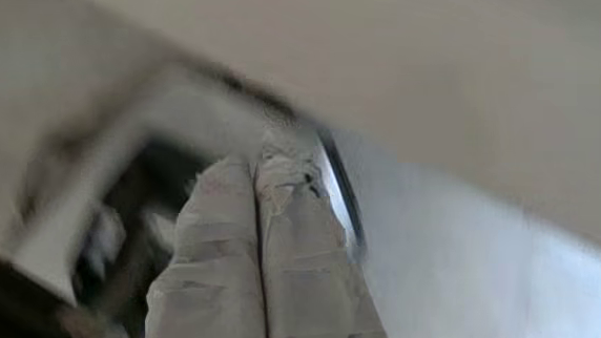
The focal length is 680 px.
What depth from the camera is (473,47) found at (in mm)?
261

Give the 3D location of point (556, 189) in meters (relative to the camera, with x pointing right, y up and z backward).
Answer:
(0.092, -0.008, -0.261)

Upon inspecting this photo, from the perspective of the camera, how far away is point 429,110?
266 millimetres

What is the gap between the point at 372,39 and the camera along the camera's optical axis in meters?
0.266

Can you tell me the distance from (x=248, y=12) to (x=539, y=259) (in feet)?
3.206

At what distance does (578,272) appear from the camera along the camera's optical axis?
44.61 inches

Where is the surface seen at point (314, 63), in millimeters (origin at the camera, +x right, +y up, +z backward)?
(4, 41, -271)

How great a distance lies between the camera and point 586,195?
26.0 centimetres

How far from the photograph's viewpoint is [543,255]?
44.85 inches

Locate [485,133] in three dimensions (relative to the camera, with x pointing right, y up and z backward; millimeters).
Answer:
(67, 12, -263)

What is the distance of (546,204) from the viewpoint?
263 mm

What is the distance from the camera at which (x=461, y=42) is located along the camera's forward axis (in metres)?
0.261

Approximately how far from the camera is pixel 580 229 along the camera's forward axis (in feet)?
0.863
